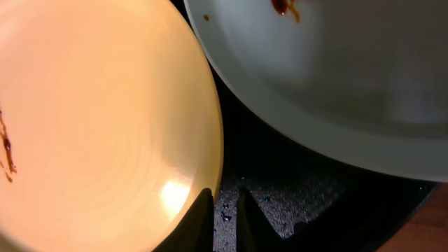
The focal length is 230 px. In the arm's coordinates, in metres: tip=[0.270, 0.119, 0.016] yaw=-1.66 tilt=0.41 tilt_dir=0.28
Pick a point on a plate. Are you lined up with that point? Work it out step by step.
Plate: at (113, 131)
Going straight down, the gripper lands at: (229, 189)
Error right in the picture ≈ -0.063 m
Error up in the picture ≈ 0.030 m
Picture right, in the arm's axes = (cos(yaw), sin(yaw)) = (cos(-1.66), sin(-1.66)) = (-0.089, -0.996)
Picture up, in the arm's axes = (-sin(yaw), cos(yaw)) = (0.996, -0.089)
Move = error right × picture right + error up × picture up = -0.063 × (-0.089, -0.996) + 0.030 × (0.996, -0.089) = (0.035, 0.060) m
New position = tip + move = (0.270, 0.119) + (0.035, 0.060) = (0.305, 0.179) m
Length of the move = √(0.035² + 0.060²) = 0.069 m
Lined up (within 0.02 m)? 0.069 ≥ 0.02, so no
